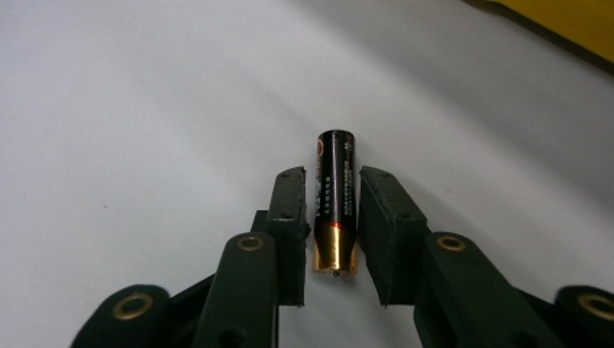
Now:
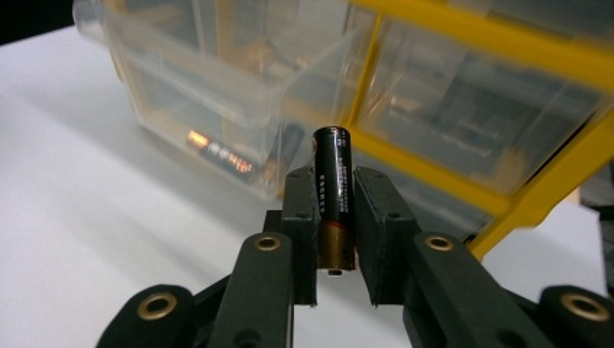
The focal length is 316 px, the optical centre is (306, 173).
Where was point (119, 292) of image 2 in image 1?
hidden
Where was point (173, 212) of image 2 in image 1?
[353, 81]
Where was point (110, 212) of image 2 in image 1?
[226, 69]
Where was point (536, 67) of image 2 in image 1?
out of view
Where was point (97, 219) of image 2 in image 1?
[202, 82]
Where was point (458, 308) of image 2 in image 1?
on the gripper
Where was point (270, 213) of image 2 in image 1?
on the gripper
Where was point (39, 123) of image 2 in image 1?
out of view
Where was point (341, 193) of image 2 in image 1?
moved
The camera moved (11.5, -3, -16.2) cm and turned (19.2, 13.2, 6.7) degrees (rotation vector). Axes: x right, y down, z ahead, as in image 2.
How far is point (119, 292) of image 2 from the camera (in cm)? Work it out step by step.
In image 1: hidden, so can't triangulate
Estimated depth: about 24.9 cm
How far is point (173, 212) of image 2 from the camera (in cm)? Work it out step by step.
In image 1: (353, 81)
Lens distortion: small
With the camera's turn undone = (353, 81) rotated by (-19.2, -13.2, -6.7) degrees = (274, 189)
Shift in x = 274 - 173 = 101 px
Pixels from centre = 274 - 306 = -32 px
Depth = (focal length * move right - pixels from centre * move ahead) / shift = (316 * 11.5 - (-32) * (-16.2)) / 101 = (3634 - 518.4) / 101 = 3115.6 / 101 = 30.8 cm
